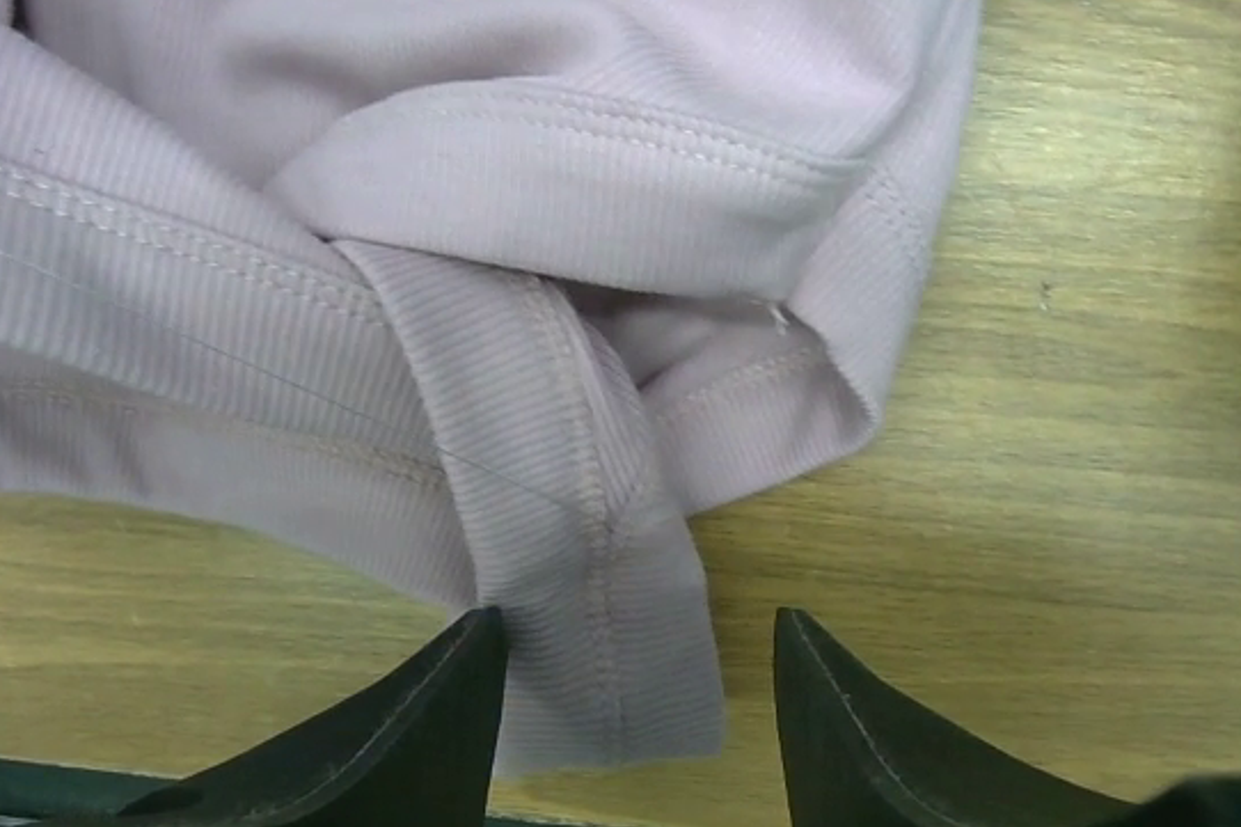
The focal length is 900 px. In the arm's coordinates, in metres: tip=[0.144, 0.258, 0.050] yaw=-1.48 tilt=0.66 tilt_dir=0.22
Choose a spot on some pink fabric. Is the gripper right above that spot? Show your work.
Pink fabric: at (449, 276)
Going straight down, the gripper lands at: (644, 611)
Offset right in the image ≈ -0.026 m
Offset up in the image ≈ 0.057 m
Image right, in the arm's axes = (cos(yaw), sin(yaw)) = (cos(-1.48), sin(-1.48)) = (0.091, -0.996)
Image up, in the arm's axes = (-sin(yaw), cos(yaw)) = (0.996, 0.091)
Move = offset right · image right + offset up · image up = -0.026 · (0.091, -0.996) + 0.057 · (0.996, 0.091) = (0.054, 0.031) m
Target = tip + move = (0.144, 0.258) + (0.054, 0.031) = (0.198, 0.289) m
Length of the move = √(0.054² + 0.031²) = 0.062 m
Lined up (within 0.02 m)? 0.062 ≥ 0.02, so no
